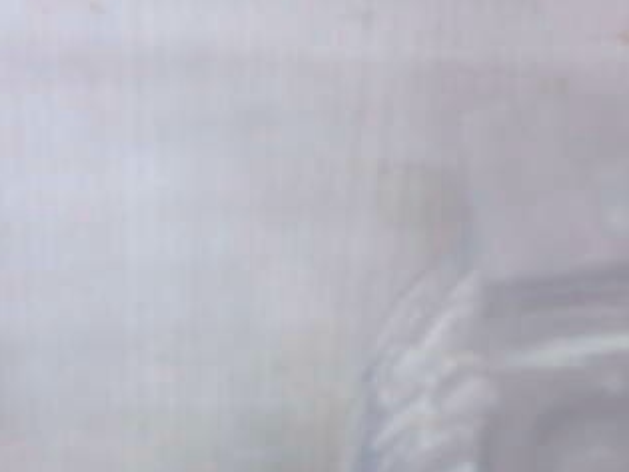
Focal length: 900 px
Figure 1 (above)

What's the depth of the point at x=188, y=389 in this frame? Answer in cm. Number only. 18.2
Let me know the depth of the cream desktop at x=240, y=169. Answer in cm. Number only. 16.5
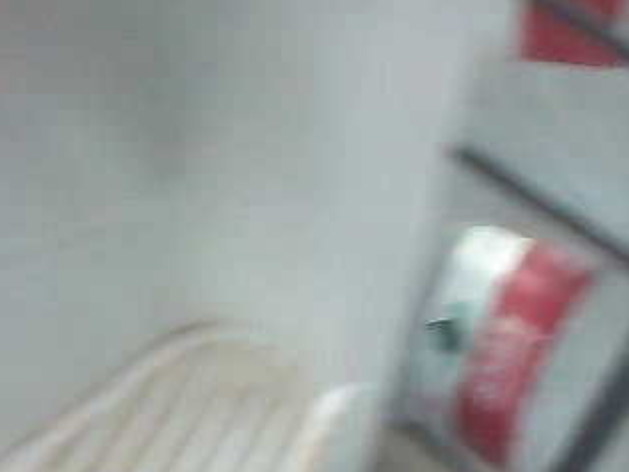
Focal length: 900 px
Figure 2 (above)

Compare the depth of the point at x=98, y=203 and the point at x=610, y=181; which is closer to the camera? point at x=98, y=203
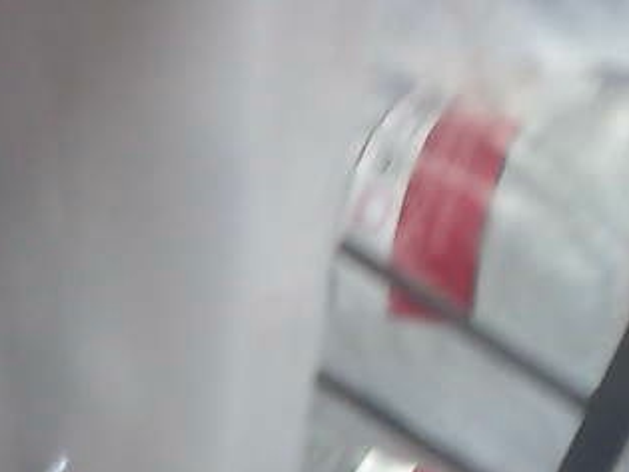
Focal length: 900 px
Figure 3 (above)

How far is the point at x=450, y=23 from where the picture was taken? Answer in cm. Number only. 37.4
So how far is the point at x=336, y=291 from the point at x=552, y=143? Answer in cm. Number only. 14.0
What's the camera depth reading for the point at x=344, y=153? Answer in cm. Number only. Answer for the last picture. 49.3
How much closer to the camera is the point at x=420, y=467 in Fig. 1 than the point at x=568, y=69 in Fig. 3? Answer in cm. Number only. 21.3
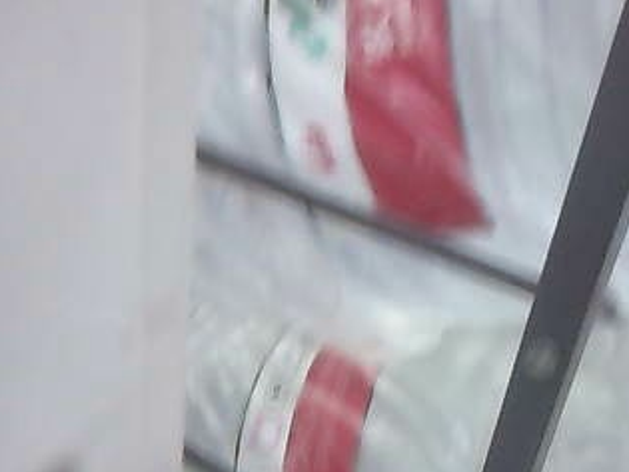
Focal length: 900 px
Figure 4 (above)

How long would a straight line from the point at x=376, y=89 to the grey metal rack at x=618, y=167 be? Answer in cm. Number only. 12.7
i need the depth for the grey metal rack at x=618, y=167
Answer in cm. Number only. 27.8
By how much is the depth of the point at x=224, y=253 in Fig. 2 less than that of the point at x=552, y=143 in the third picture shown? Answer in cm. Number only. 25.0
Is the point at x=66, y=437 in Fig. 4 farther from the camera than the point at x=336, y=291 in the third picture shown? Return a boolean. False
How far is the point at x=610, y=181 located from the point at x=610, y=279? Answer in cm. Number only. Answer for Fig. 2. 9.5
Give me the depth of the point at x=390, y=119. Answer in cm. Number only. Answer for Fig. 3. 51.4
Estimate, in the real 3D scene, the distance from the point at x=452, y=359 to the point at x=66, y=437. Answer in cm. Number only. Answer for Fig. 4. 38.1
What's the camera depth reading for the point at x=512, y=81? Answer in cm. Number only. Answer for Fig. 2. 43.7
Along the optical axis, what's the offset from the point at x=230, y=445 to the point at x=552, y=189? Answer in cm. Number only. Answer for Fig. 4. -24.1
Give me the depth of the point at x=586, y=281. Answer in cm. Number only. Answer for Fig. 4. 30.3
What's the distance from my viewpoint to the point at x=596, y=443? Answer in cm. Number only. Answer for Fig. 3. 36.5
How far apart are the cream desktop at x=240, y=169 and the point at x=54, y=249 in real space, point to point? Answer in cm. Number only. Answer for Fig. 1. 3.7
